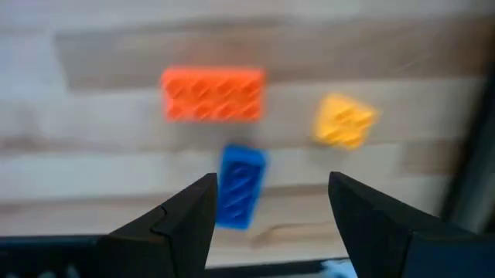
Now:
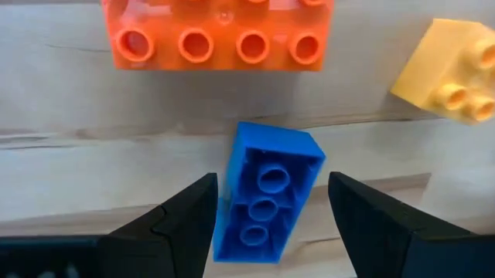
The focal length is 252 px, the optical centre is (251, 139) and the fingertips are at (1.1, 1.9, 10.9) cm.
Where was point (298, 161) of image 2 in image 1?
[250, 166]
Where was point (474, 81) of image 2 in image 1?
[345, 127]
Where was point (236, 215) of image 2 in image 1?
[222, 198]
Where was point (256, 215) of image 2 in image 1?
[232, 199]
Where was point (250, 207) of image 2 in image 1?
[228, 194]
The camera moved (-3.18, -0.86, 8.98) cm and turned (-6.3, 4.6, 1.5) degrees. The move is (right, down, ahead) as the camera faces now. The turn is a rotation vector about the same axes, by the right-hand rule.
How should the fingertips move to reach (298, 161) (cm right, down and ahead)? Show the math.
Same point in image 1: (250, 166)
Lens distortion: small
Without the rotation = (250, 166) rotated by (6.3, -4.6, -1.5) degrees = (230, 139)
Disparity in x = 230 − 298 = -68 px
Pixels from centre = 230 − 251 = -21 px
Depth = (focal length × move right − pixels from centre × move ahead) ÷ disparity = (252 × (-3.18) − (-21) × 8.98) ÷ (-68) = (-801.36 − (-188.58)) ÷ (-68) = -612.78 ÷ (-68) = 9.0 cm
Right of the camera = (x − centre x) × depth ÷ focal length = (298 − 251) × 9.0 ÷ 252 = 1.7 cm
Down from the camera = (y − centre y) × depth ÷ focal length = (161 − 139) × 9.0 ÷ 252 = 0.8 cm
From the fingertips = (right, down, depth) − fingertips = (1.7, 0.8, 9.0) − (1.1, 1.9, 10.9) = (0.6, -1.1, -1.9) cm
Is that point where the fingertips would close? maybe
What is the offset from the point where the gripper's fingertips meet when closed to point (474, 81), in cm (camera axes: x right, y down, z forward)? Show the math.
Same point in image 1: (345, 127)
Lens distortion: small
Without the rotation = (345, 127) rotated by (6.3, -4.6, -1.5) degrees = (323, 97)
Disparity in x = 323 − 474 = -151 px
Pixels from centre = 323 − 251 = 72 px
Depth = (focal length × move right − pixels from centre × move ahead) ÷ disparity = (252 × (-3.18) − 72 × 8.98) ÷ (-151) = (-801.36 − 646.56) ÷ (-151) = -1447.92 ÷ (-151) = 9.6 cm
Right of the camera = (x − centre x) × depth ÷ focal length = (474 − 251) × 9.6 ÷ 252 = 8.5 cm
Down from the camera = (y − centre y) × depth ÷ focal length = (81 − 139) × 9.6 ÷ 252 = -2.2 cm
From the fingertips = (right, down, depth) − fingertips = (8.5, -2.2, 9.6) − (1.1, 1.9, 10.9) = (7.4, -4.1, -1.3) cm
Is that point where the fingertips would close? no
